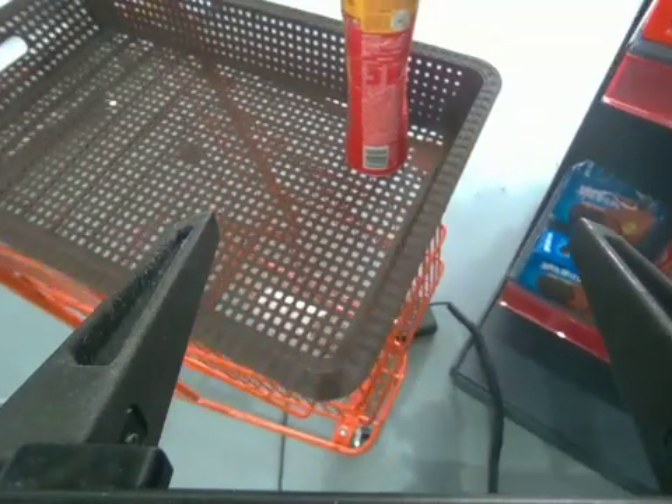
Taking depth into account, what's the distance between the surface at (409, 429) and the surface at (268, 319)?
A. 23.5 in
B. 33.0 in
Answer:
B
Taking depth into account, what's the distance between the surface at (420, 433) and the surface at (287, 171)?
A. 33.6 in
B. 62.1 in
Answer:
A
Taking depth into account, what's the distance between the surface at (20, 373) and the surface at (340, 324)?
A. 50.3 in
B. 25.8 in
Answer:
A
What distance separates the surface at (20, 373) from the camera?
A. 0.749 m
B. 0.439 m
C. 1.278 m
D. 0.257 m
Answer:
C
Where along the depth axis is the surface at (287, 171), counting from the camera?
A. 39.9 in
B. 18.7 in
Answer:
B
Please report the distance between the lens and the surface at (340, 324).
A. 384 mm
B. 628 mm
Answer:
A
